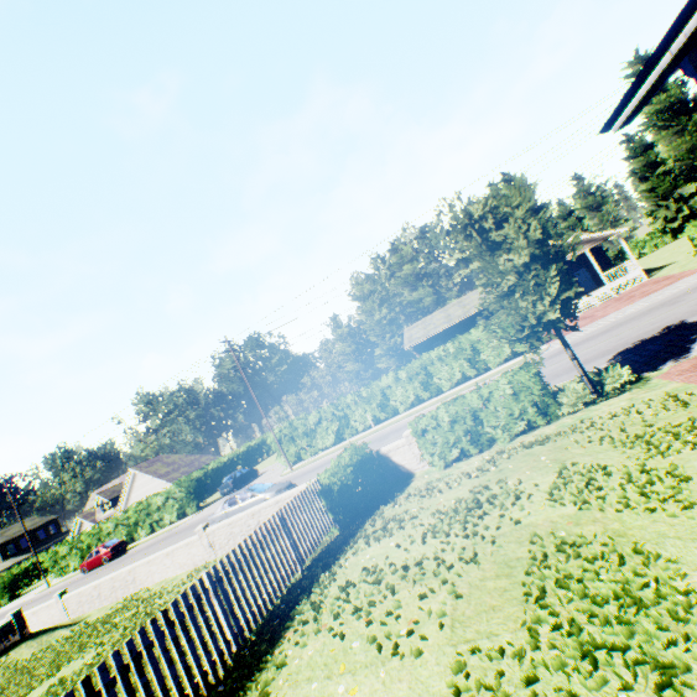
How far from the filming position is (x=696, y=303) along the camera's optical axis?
17067 millimetres

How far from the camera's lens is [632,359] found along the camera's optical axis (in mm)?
13900

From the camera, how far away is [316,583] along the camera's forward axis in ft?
22.0

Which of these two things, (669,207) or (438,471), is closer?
(438,471)

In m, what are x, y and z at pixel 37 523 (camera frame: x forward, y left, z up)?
(70.71, 57.12, -32.07)

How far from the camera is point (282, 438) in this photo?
32567 millimetres

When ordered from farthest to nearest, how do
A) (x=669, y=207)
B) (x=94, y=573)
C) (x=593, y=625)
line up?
(x=669, y=207) → (x=94, y=573) → (x=593, y=625)

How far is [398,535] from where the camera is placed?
7.50 m

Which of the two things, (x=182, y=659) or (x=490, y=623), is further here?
(x=182, y=659)

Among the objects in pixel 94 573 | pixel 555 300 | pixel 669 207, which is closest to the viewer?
pixel 555 300

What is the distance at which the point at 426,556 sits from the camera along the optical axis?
569 centimetres

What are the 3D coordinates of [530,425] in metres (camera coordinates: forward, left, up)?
(11.94, -5.36, -2.28)

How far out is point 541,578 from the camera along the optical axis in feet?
13.4

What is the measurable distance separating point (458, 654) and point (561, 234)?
86813 mm

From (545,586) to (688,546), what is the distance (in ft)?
4.91

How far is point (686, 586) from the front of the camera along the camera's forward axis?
12.1ft

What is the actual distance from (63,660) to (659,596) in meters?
15.2

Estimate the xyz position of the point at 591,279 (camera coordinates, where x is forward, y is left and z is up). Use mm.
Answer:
(38814, -23147, 6624)

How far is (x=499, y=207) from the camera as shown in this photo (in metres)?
11.1

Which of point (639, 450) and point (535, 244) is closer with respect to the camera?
point (639, 450)

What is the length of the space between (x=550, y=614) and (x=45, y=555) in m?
56.5

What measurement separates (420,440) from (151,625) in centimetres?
926

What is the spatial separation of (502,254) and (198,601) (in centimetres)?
1047
